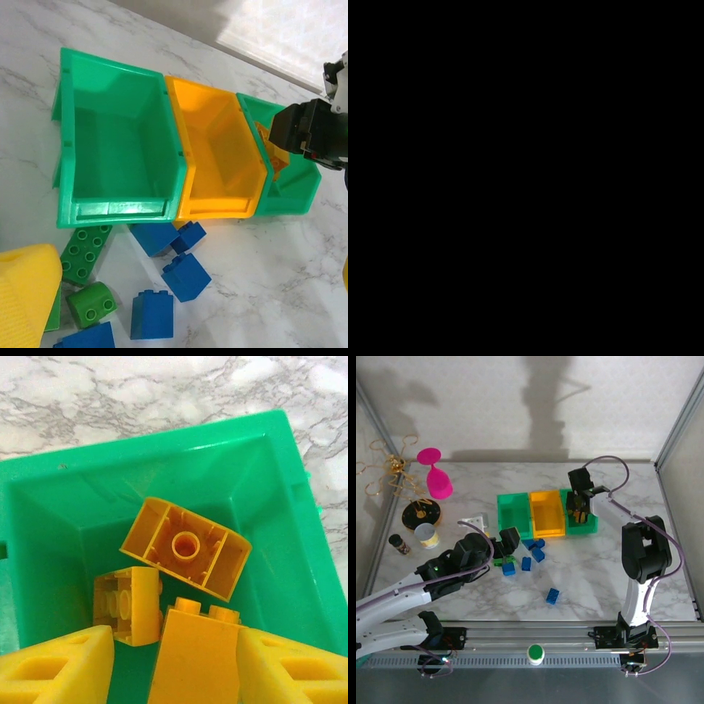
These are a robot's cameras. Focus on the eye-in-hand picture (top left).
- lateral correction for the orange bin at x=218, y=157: right by 2.3 centimeters
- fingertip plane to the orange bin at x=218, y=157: 32.5 centimeters
